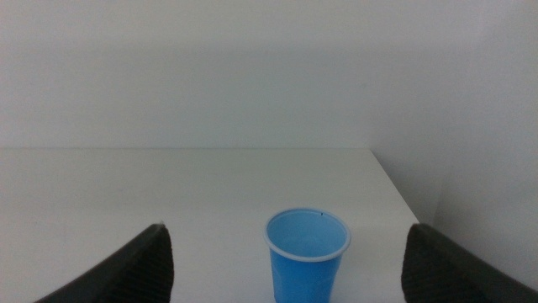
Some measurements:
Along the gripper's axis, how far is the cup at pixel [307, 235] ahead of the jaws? 19.5 cm.
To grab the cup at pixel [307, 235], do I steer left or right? Right.
